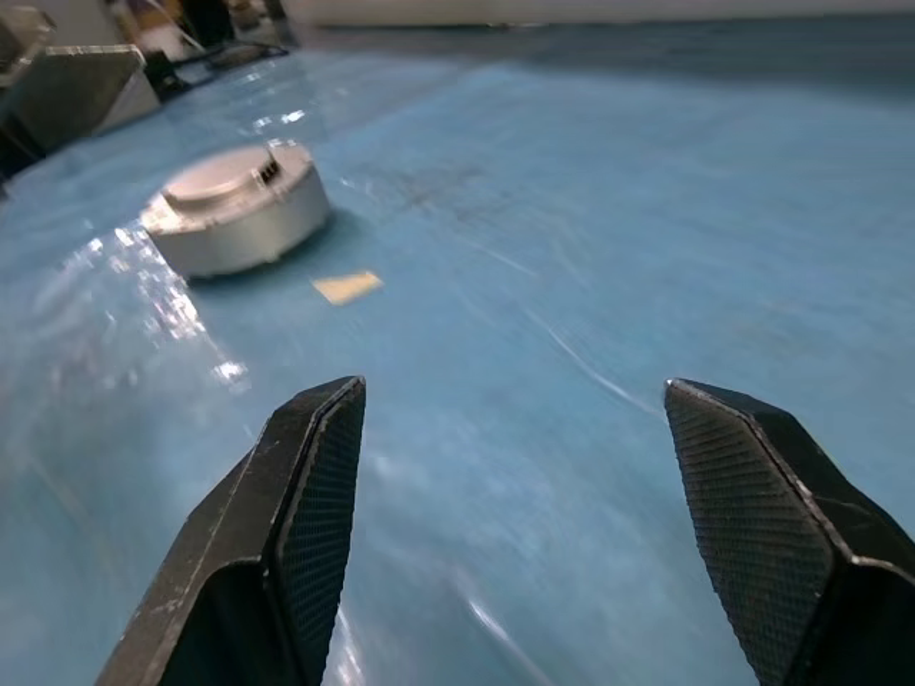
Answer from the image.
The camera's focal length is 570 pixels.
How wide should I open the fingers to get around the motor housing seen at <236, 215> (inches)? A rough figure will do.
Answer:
roughly 4 in
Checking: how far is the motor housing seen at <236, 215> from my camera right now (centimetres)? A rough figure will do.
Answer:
28 cm.
